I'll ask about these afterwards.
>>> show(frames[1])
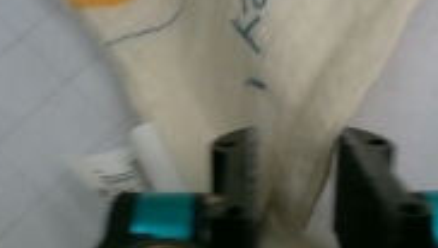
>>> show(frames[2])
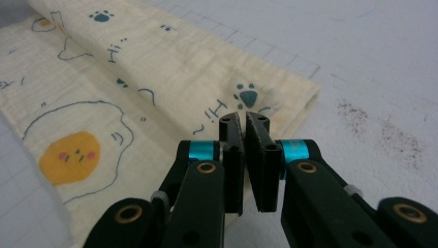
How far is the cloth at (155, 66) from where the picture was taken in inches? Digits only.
6.1
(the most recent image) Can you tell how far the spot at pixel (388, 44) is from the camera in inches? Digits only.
6.8
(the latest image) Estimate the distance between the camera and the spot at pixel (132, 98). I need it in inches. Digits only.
6.3
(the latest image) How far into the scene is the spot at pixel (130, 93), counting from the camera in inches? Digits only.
6.4
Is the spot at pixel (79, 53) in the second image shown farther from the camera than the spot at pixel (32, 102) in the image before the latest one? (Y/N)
Y
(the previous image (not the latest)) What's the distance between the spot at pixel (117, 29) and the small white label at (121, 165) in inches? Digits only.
1.5
